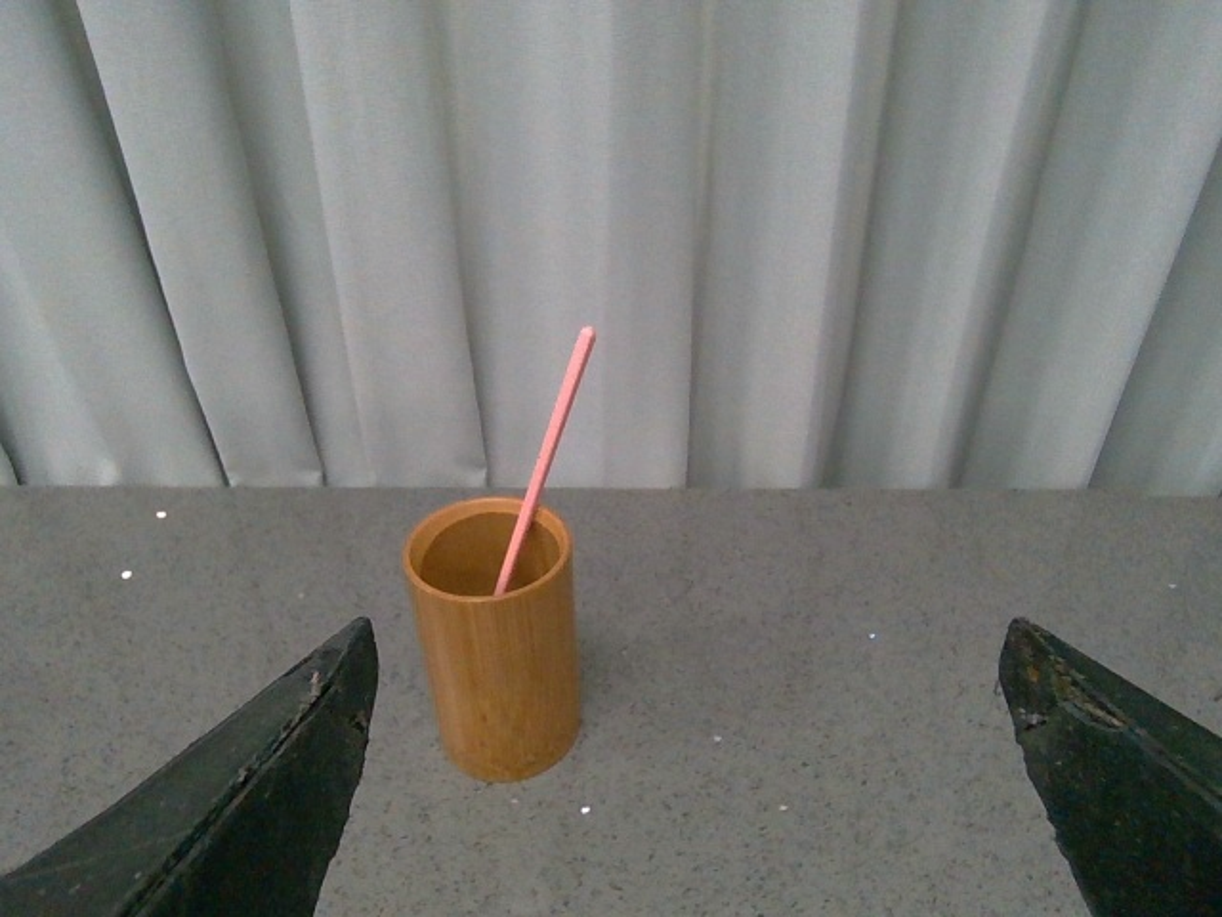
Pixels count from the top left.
The holder at (493, 637) width?

Around 7.5 cm

Quick question, how long is the holder at (493, 637)?

Around 14.8 cm

Where along the depth axis is the holder at (493, 637), counting from the camera?

Around 34.6 cm

